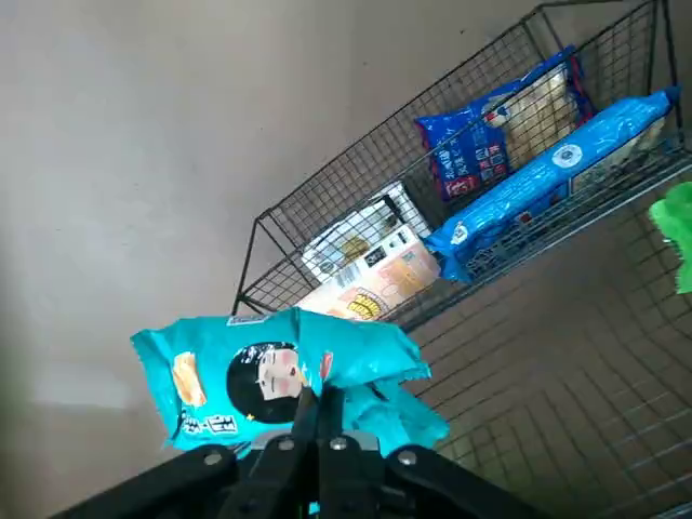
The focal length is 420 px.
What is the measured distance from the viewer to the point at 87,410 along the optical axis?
0.70 meters

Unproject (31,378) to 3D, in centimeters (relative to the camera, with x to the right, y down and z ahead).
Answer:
(-52.8, 19.7, 69.5)

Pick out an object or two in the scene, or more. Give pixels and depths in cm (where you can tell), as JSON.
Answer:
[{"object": "wire rack", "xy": [508, 421]}, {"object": "teal chips bag", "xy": [270, 373], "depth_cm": 16.3}]

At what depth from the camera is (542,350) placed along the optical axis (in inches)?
23.85

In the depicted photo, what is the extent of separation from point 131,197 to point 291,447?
580 millimetres

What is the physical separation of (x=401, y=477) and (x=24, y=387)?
0.84 meters

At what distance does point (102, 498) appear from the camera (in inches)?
3.47

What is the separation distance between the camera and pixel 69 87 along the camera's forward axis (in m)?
0.55

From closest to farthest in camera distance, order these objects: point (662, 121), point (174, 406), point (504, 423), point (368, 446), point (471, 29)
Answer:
point (368, 446)
point (174, 406)
point (662, 121)
point (471, 29)
point (504, 423)

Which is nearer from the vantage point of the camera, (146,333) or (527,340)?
(146,333)

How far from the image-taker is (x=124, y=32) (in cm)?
52.6

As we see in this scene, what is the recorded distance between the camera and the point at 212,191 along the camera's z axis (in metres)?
0.58

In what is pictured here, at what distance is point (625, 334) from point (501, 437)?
0.24m

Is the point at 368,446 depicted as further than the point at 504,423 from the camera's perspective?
No

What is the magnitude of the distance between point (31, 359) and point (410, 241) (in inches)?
26.62

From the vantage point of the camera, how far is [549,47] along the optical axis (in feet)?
1.63

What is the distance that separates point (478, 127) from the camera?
472mm

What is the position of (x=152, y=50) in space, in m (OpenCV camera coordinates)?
(-0.248, -0.270, 0.530)
